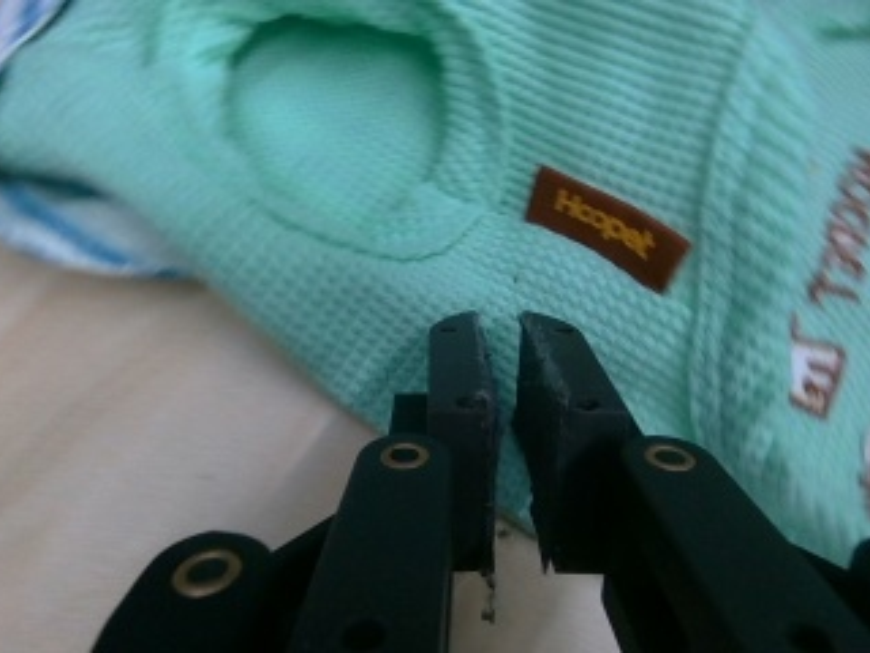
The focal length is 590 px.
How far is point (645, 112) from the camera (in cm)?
10.7
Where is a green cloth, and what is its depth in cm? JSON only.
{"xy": [322, 134], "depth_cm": 11.3}
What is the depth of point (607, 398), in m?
0.075
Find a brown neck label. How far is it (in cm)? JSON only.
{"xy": [575, 210], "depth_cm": 10.5}
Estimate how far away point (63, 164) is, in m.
0.095
